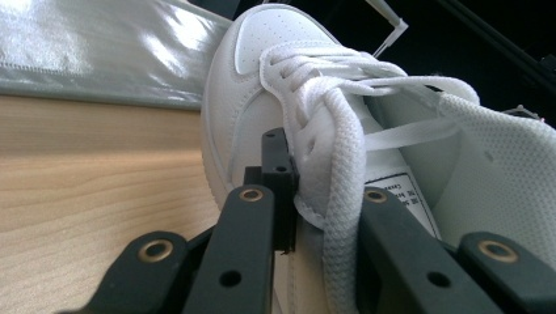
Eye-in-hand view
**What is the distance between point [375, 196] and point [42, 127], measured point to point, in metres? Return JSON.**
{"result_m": 0.224}

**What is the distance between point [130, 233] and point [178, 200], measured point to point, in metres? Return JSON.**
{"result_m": 0.046}

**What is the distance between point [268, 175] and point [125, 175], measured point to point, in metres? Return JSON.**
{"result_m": 0.165}

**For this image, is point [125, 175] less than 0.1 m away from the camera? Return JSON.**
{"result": false}

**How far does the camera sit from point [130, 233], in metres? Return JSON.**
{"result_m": 0.184}

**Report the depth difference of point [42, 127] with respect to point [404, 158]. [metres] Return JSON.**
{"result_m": 0.071}

